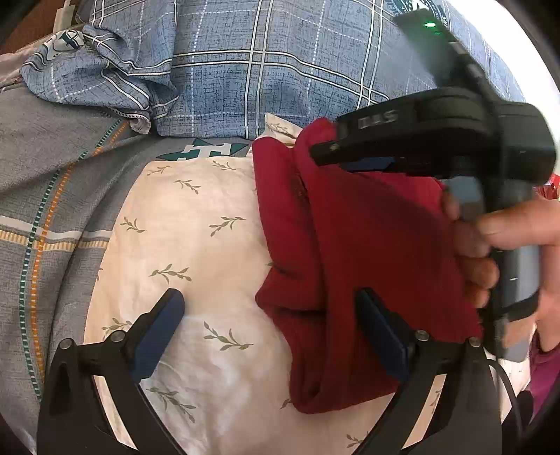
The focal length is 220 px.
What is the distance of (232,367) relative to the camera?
87 millimetres

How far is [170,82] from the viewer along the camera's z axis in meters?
0.188

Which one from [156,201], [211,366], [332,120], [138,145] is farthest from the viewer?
[332,120]

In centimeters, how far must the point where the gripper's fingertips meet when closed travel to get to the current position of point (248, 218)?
4.8

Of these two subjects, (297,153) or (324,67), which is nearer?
(297,153)

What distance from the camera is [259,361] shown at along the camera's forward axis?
9.1cm

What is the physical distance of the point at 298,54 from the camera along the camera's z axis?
0.625 ft

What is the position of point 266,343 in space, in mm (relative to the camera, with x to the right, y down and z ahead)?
(-2, 57, 97)

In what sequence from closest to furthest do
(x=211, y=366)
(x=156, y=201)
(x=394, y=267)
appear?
(x=211, y=366) < (x=394, y=267) < (x=156, y=201)

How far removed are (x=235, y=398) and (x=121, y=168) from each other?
0.689 ft

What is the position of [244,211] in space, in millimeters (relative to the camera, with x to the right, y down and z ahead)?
(-18, -12, 151)

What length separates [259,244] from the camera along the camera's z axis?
0.135 meters

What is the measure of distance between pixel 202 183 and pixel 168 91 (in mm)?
149

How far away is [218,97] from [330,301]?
0.818ft

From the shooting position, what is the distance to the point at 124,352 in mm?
55

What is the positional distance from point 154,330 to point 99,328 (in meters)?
0.053

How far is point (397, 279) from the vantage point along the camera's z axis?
11.5 centimetres

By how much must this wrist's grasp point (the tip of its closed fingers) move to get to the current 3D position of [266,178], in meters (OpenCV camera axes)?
(-0.002, -0.069, 0.015)

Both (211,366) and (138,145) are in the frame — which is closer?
(211,366)

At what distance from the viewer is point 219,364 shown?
0.285 feet

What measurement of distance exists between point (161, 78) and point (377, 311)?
27.6 centimetres

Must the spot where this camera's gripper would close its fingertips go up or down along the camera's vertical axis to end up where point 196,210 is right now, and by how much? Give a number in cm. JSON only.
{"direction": "up", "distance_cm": 4.8}

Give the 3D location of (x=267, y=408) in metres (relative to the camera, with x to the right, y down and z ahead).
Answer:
(-0.001, 0.085, 0.076)

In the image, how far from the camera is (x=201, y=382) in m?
0.080

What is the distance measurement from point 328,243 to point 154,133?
0.242 metres

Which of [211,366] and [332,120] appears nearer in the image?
[211,366]

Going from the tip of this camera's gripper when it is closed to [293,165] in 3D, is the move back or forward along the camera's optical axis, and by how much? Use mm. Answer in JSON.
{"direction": "forward", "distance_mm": 24}
